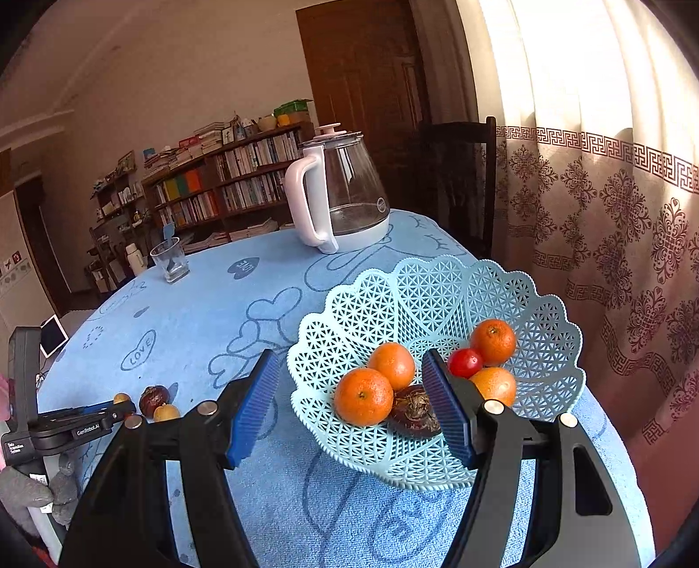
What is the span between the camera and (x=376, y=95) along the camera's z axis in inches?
62.89

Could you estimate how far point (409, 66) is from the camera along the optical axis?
4.750 feet

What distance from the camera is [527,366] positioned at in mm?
176

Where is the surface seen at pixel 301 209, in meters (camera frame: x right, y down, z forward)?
(-0.067, -0.103, 0.364)

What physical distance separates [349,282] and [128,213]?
2.38 metres

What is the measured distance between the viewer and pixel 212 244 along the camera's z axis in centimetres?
209.2

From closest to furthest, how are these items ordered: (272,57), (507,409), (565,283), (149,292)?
1. (507,409)
2. (149,292)
3. (565,283)
4. (272,57)

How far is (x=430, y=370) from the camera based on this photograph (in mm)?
104

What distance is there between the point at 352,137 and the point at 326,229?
0.15 meters

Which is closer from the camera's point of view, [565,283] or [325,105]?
[565,283]

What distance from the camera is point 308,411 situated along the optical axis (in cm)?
15.5

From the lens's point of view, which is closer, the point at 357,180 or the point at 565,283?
the point at 357,180

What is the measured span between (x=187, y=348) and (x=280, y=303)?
0.14 meters

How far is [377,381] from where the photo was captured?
165 millimetres

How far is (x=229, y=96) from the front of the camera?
159.7 cm

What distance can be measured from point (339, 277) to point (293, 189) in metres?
0.14

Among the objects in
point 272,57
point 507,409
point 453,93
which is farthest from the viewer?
point 272,57

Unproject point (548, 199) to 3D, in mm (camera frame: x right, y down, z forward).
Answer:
(599, -255, 631)

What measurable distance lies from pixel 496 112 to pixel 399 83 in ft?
3.28

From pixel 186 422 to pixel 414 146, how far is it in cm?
205.6

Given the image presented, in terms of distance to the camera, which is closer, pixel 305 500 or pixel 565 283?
pixel 305 500

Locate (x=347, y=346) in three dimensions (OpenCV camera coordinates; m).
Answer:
(-0.002, 0.055, 0.234)

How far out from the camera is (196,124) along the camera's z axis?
5.589 feet
